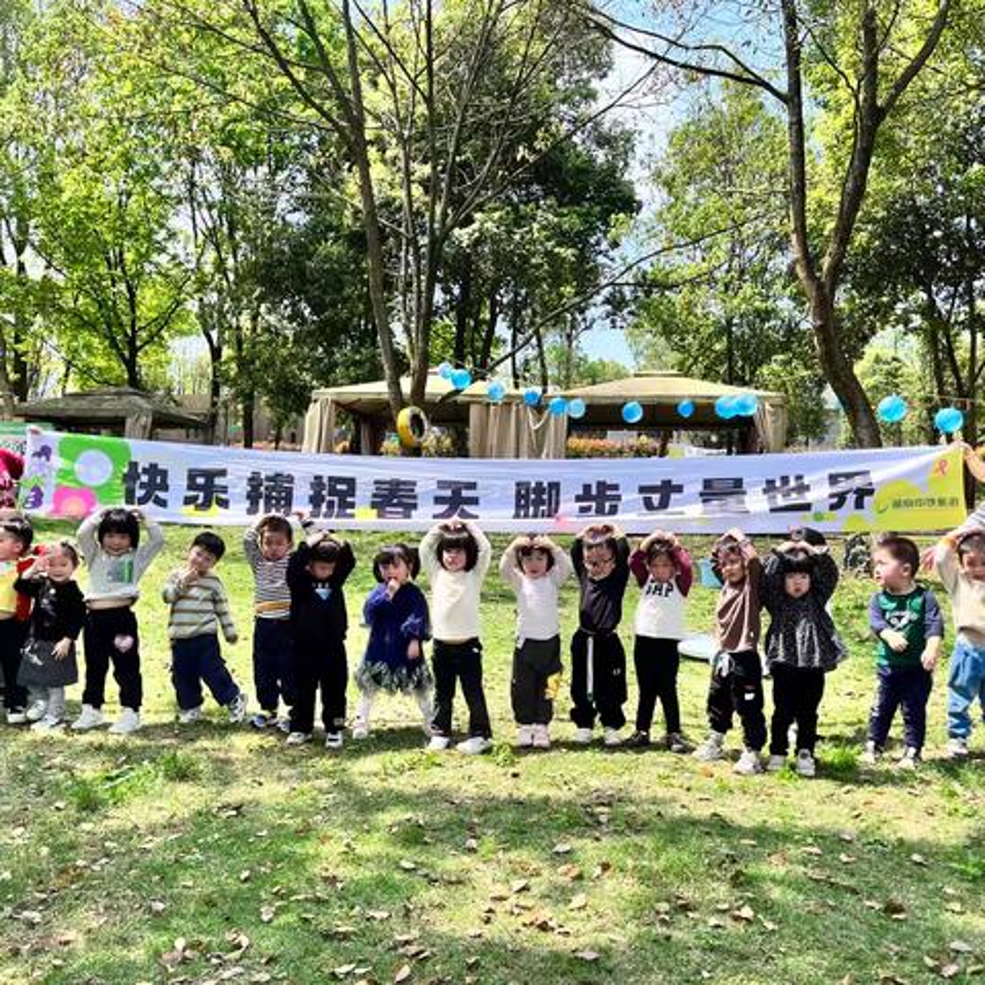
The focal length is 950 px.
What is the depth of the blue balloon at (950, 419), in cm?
743.9
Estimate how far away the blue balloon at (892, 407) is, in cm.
803.5
